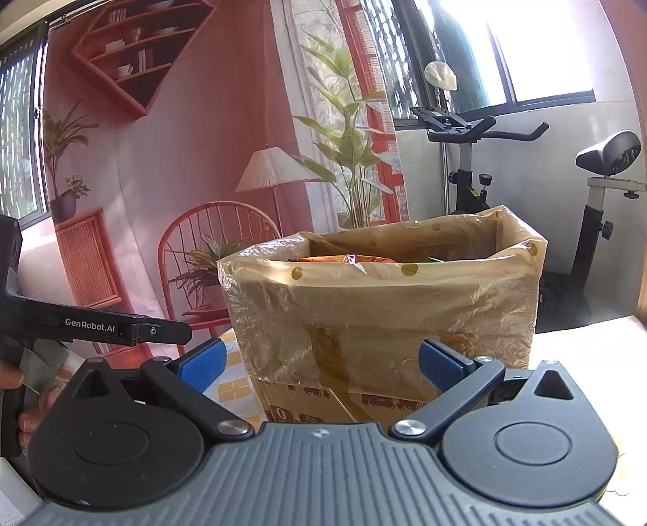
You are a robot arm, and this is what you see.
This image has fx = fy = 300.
Looking through the camera, the spot at x=106, y=476 is about 0.03 m away.
As the crow flies, the spot at x=471, y=485 to the spot at x=472, y=138 is 0.97 m.
Looking through the camera, the spot at x=390, y=13 is about 1.31 m away.
In camera coordinates, the spot at x=471, y=485 has a depth of 0.04 m.
Weighing the spot at x=472, y=138 against the spot at x=425, y=222 for camera distance, the nearer is the spot at x=425, y=222.
Looking at the spot at x=157, y=264 and the spot at x=132, y=457, the camera sits closer to the spot at x=132, y=457.
A straight line from the spot at x=390, y=13 to the spot at x=425, y=222 would be 1.78 m long.
